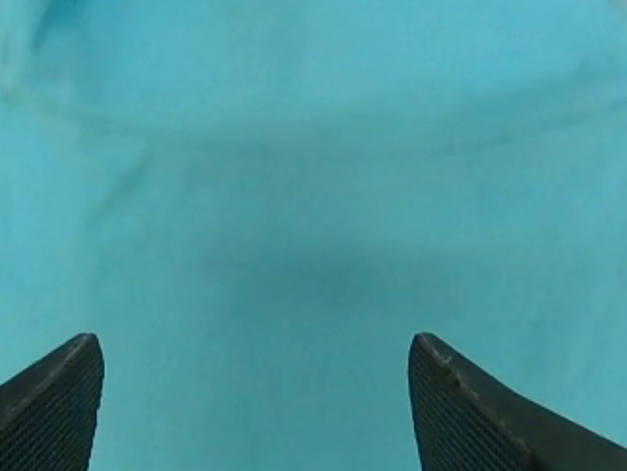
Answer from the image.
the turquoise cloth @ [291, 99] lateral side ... Right
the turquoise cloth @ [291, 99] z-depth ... 0.233 metres
